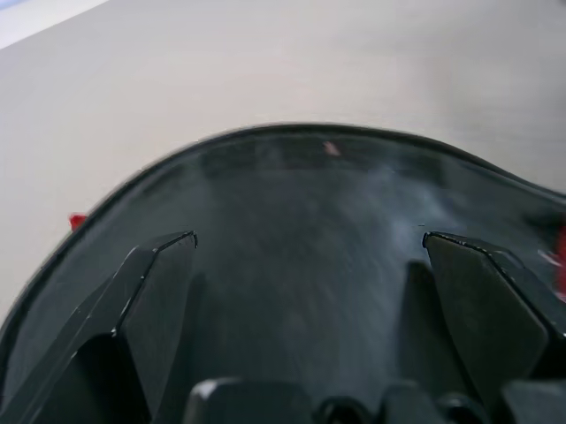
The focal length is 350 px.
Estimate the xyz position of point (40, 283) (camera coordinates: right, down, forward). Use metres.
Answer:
(-0.081, 0.023, 0.114)

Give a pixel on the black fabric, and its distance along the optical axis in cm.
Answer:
(302, 193), 13.2 cm

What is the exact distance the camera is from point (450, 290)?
91mm

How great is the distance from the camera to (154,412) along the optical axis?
0.221 ft

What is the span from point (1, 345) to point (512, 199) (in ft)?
0.552

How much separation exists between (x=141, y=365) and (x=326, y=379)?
47 mm

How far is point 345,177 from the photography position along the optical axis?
0.135 meters

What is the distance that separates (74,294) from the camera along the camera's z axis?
11.1cm

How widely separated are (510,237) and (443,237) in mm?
30

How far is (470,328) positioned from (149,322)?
7.0 cm

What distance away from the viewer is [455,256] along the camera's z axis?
9.0 centimetres

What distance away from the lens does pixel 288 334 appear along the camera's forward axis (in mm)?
96

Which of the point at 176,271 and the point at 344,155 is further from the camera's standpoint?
the point at 344,155

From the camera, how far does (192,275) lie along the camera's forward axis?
0.112m

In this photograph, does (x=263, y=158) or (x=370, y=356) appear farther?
(x=263, y=158)

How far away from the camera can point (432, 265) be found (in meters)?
0.103

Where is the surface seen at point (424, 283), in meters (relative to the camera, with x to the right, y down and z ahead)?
(0.042, 0.020, 0.102)

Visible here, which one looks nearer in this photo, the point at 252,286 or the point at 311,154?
the point at 252,286
